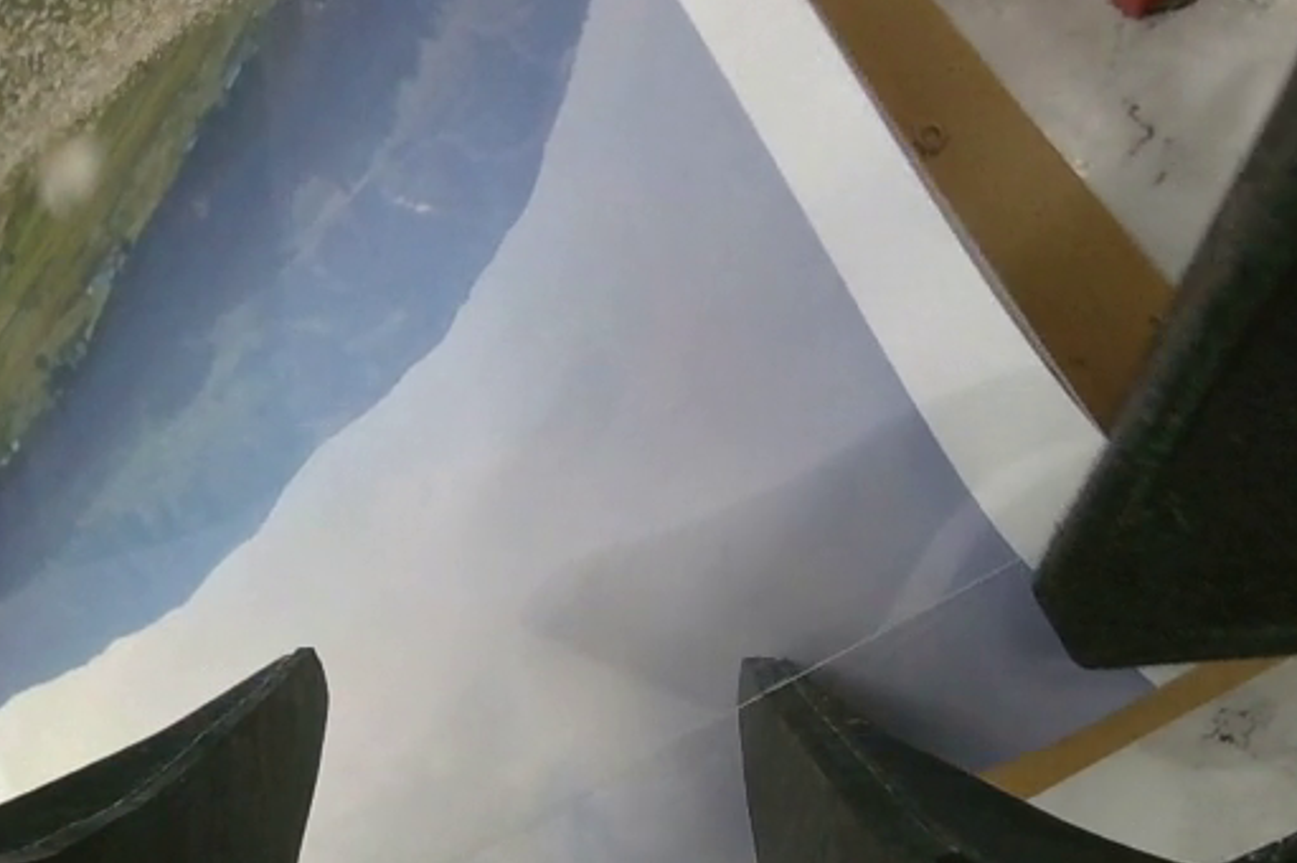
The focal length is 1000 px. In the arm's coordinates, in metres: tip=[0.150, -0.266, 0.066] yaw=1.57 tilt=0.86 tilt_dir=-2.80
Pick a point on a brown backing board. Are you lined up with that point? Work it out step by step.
Brown backing board: pixel (1077, 280)
Where the gripper would land if lowered straight down: (640, 637)
Gap right in the picture: about 0.075 m
Gap up in the picture: about 0.062 m
Picture right, in the arm's axes = (cos(yaw), sin(yaw)) = (cos(1.57), sin(1.57)) = (0.001, 1.000)
Picture up, in the arm's axes = (-sin(yaw), cos(yaw)) = (-1.000, 0.001)
Move = gap right * picture right + gap up * picture up = 0.075 * (0.001, 1.000) + 0.062 * (-1.000, 0.001) = (-0.062, 0.075) m
New position = tip + move = (0.150, -0.266) + (-0.062, 0.075) = (0.088, -0.191) m
Distance to move = sqrt((-0.062)^2 + 0.075^2) = 0.097 m
Lined up (within 0.02 m)? 0.097 >= 0.02, so no
